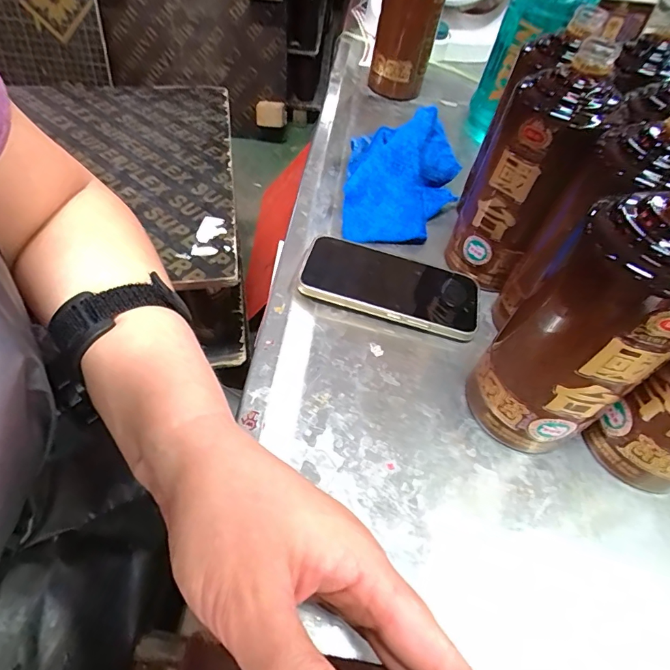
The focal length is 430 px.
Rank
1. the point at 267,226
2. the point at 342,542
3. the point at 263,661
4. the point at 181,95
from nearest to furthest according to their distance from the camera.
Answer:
the point at 263,661 → the point at 342,542 → the point at 181,95 → the point at 267,226

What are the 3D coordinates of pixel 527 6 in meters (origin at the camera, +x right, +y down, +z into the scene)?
(0.222, -0.380, 0.497)

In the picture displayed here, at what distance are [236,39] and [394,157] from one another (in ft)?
4.738

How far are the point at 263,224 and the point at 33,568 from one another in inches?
53.39

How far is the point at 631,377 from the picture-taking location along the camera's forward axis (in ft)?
0.744

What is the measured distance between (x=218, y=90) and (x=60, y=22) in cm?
93.3

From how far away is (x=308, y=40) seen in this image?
1.667m

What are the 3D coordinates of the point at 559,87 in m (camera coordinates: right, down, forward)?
(0.156, -0.172, 0.298)

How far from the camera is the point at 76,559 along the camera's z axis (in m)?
0.230

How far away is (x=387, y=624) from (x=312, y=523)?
0.046 metres

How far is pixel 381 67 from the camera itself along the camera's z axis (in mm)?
610

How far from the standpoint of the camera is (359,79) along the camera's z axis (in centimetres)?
64.5

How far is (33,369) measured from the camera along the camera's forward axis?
0.550 ft

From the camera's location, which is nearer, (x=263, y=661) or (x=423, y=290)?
(x=263, y=661)

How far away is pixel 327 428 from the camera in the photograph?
0.301 m

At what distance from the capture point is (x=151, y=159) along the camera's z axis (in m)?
0.756

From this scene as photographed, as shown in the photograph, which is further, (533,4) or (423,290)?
(533,4)

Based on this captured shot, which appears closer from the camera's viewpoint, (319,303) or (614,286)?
(614,286)

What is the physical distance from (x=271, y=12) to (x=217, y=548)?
1725mm

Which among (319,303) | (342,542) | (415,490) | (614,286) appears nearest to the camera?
(342,542)

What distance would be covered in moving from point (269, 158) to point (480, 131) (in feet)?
4.206

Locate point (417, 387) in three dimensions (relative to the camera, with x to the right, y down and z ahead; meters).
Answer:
(0.063, 0.040, 0.331)

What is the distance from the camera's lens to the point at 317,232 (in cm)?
42.5
